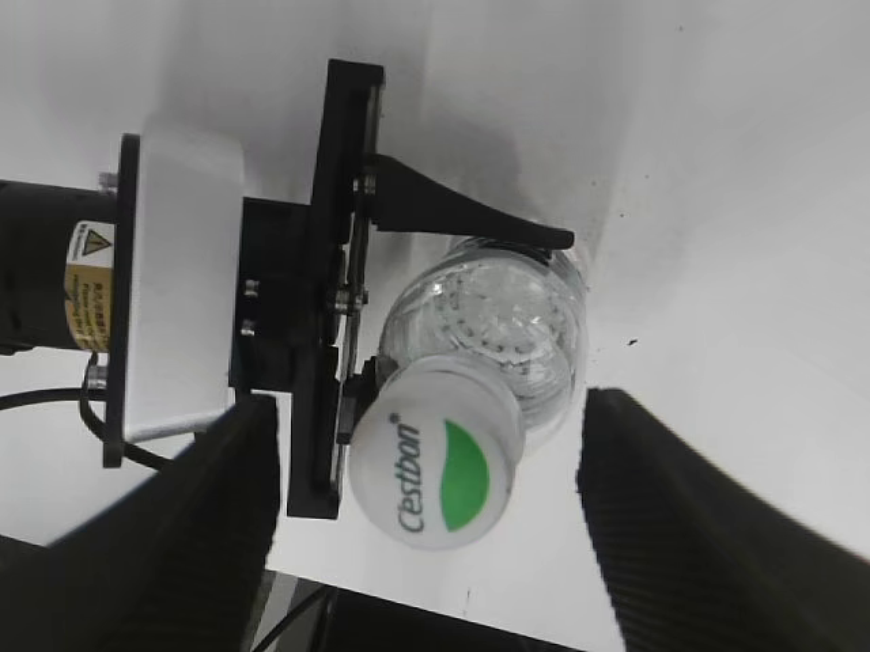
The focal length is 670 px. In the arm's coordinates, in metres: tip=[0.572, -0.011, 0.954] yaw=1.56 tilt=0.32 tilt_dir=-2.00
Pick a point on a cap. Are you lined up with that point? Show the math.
Cap: pixel (437, 465)
Going straight down, the gripper lands at: (432, 440)
Offset right in the image ~ 0.002 m
Offset up in the image ~ -0.001 m
Image right, in the arm's axes = (cos(yaw), sin(yaw)) = (cos(1.56), sin(1.56)) = (0.011, 1.000)
Image up, in the arm's axes = (-sin(yaw), cos(yaw)) = (-1.000, 0.011)
Move = offset right * image right + offset up * image up = 0.002 * (0.011, 1.000) + (-0.001) * (-1.000, 0.011) = (0.001, 0.002) m
Goal = tip + move = (0.572, -0.011) + (0.001, 0.002) = (0.573, -0.009) m
Length of the move = sqrt(0.001**2 + 0.002**2) = 0.002 m
Lined up (within 0.02 m)? 0.002 < 0.02, so yes
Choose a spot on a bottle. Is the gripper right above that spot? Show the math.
Bottle: pixel (496, 333)
Going straight down, the gripper lands at: (432, 440)
Offset right in the image ~ 0.002 m
Offset up in the image ~ 0.001 m
Image right, in the arm's axes = (cos(yaw), sin(yaw)) = (cos(1.56), sin(1.56)) = (0.011, 1.000)
Image up, in the arm's axes = (-sin(yaw), cos(yaw)) = (-1.000, 0.011)
Move = offset right * image right + offset up * image up = 0.002 * (0.011, 1.000) + 0.001 * (-1.000, 0.011) = (-0.001, 0.002) m
Goal = tip + move = (0.572, -0.011) + (-0.001, 0.002) = (0.571, -0.009) m
Length of the move = sqrt((-0.001)**2 + 0.002**2) = 0.002 m
Lined up (within 0.02 m)? 0.002 < 0.02, so yes
